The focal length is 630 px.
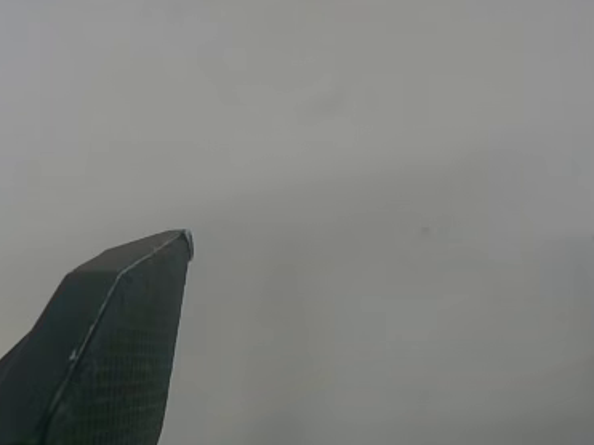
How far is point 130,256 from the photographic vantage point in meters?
0.083

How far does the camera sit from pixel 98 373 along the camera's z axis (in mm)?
67

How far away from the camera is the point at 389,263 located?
0.130m

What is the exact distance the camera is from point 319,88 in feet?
0.568

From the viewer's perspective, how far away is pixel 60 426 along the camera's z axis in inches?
2.34
